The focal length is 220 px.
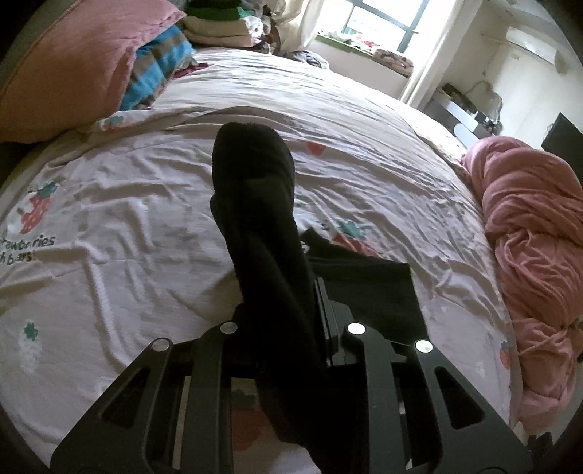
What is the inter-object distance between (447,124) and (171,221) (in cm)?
309.7

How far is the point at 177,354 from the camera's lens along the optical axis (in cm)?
6.4

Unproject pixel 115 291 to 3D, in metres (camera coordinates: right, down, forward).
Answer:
(-0.216, 0.072, 0.206)

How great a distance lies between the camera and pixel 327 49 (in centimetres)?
184.6

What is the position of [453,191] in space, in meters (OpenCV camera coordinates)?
(0.560, -0.144, 0.619)

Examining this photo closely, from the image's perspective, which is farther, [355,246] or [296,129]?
[296,129]

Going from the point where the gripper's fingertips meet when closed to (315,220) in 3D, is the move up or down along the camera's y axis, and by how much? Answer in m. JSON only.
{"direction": "up", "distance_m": 0.055}

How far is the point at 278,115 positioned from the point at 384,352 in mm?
552

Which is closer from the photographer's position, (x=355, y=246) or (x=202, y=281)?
(x=202, y=281)

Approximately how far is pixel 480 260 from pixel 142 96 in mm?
928

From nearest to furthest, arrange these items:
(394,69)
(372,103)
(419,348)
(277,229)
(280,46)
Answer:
(419,348) → (277,229) → (372,103) → (280,46) → (394,69)

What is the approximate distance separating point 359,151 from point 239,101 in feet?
1.211

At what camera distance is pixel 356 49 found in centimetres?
183.6

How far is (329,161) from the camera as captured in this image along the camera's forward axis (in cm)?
46.5

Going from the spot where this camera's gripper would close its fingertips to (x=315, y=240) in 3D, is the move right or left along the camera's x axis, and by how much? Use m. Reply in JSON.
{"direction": "right", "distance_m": 0.037}

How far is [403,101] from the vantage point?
7.047 ft

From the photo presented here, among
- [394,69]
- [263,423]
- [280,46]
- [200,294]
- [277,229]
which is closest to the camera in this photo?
[277,229]

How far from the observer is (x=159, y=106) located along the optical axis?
446 mm

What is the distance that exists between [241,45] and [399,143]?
4.061 feet

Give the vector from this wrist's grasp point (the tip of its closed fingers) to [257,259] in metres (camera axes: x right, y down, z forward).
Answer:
(-0.013, -0.024, -0.043)

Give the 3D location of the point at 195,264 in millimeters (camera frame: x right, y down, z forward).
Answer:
(-121, 39, 264)

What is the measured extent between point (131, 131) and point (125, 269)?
0.995 ft

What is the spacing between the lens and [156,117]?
0.366 meters

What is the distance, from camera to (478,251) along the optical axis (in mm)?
467

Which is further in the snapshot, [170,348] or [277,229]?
[277,229]

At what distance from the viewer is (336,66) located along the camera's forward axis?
2.005m

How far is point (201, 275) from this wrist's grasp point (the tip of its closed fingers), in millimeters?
171
